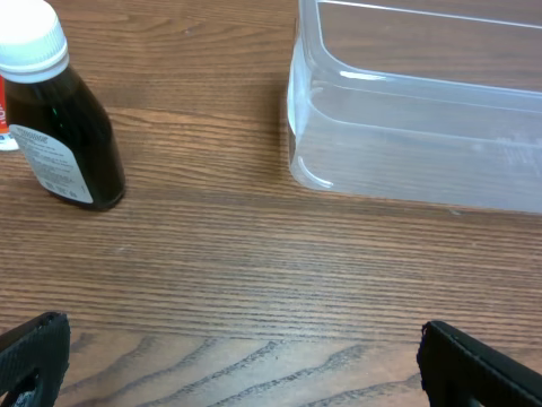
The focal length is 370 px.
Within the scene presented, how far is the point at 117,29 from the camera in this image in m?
0.31

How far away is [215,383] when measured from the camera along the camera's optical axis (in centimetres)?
17.4

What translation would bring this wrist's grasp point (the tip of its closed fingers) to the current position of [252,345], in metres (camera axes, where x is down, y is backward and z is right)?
(0.038, -0.092, -0.002)

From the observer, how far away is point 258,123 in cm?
27.6

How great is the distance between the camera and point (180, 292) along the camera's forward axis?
0.643 feet

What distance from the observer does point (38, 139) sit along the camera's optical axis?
164mm

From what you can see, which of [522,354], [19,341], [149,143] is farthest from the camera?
[149,143]

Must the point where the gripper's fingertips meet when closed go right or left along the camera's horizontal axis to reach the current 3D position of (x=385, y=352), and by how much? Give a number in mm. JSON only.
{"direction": "right", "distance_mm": 68}

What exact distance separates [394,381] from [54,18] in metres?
0.23

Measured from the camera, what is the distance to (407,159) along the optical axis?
22.1 centimetres

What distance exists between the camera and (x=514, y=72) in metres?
0.37

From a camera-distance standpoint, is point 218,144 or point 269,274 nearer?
point 269,274

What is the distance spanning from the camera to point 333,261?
8.73 inches

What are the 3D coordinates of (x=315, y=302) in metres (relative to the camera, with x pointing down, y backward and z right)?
(0.055, -0.206, 0.024)

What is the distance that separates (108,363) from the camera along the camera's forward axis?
6.72 inches

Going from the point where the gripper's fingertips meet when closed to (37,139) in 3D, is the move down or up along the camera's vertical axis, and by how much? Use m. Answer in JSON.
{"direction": "up", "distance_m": 0.064}

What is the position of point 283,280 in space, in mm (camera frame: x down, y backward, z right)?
(44, -210, 7)

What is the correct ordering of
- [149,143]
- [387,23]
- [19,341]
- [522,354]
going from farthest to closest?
[387,23] > [149,143] > [522,354] > [19,341]

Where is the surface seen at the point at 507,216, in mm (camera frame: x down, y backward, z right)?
(9, -264, 163)

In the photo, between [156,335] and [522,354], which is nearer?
[156,335]

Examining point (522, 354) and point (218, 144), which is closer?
point (522, 354)

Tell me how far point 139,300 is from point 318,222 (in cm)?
11.7

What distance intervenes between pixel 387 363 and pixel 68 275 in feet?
0.58

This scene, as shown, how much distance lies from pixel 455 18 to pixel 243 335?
0.41m

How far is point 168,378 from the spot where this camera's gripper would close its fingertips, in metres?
0.10

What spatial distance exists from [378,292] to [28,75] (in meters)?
0.20
